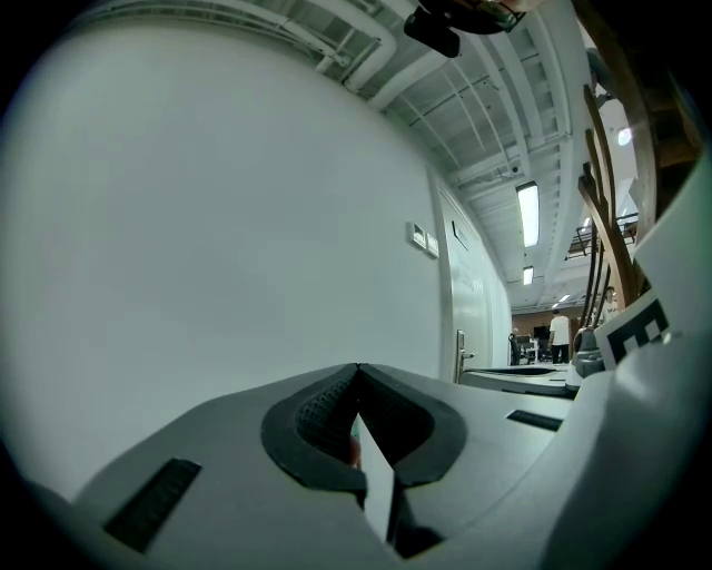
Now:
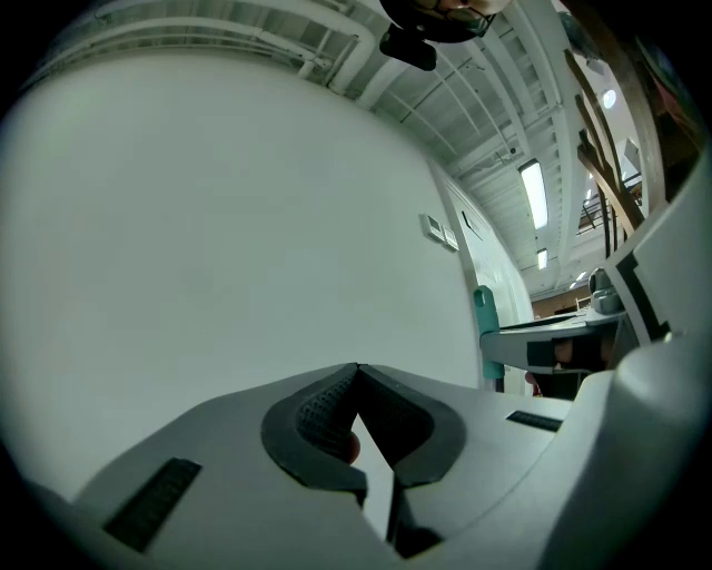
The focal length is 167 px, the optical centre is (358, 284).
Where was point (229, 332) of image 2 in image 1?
[245, 308]
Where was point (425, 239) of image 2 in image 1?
[407, 246]
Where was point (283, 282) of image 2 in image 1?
[286, 274]
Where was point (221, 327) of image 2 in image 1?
[239, 304]
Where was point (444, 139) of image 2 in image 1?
[449, 148]
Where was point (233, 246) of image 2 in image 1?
[250, 242]
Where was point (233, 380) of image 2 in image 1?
[244, 342]
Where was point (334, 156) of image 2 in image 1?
[338, 164]
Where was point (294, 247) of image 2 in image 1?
[297, 247]
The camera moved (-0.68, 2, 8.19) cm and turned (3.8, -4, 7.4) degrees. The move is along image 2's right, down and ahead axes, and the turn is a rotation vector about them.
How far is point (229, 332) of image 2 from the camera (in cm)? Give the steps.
Match in image 1: (245, 308)
Lens distortion: too large to triangulate
Estimated depth ~ 16.4 cm
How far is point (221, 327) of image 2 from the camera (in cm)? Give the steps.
Match in image 1: (239, 304)
Lens distortion: too large to triangulate
Estimated depth ~ 16.0 cm
